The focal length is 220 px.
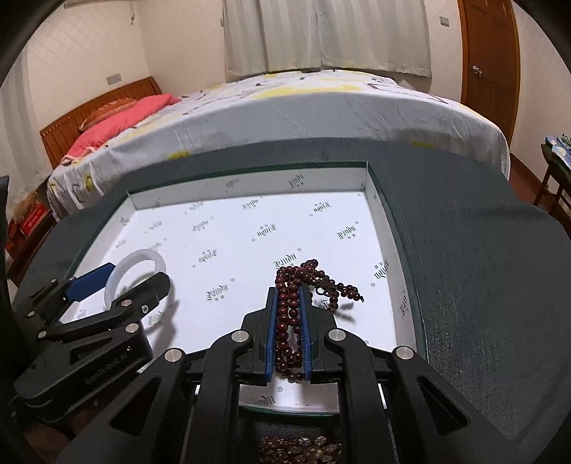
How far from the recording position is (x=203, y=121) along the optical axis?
435 mm

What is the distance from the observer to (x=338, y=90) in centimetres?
37.0

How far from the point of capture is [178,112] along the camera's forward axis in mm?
633

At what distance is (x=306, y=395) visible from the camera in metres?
0.101

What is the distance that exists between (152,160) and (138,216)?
351mm

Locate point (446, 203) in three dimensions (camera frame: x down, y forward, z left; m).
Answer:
(-0.042, 0.203, -0.184)

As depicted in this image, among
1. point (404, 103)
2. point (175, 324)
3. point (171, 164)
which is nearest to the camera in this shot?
point (175, 324)

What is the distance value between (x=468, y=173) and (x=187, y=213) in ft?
1.394

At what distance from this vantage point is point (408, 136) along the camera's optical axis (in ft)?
1.189

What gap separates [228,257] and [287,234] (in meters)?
0.056

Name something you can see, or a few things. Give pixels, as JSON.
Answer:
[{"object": "dark red wooden bead string", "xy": [289, 314]}]

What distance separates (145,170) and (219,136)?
219 millimetres

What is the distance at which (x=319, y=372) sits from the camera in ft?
0.198

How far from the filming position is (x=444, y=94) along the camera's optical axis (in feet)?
3.931

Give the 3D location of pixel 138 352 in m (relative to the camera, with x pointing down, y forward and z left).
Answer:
(0.053, 0.075, 0.070)

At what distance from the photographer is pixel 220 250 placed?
0.193 m

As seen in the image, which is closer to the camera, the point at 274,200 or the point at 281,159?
the point at 274,200

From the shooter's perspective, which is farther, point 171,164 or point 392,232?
point 171,164
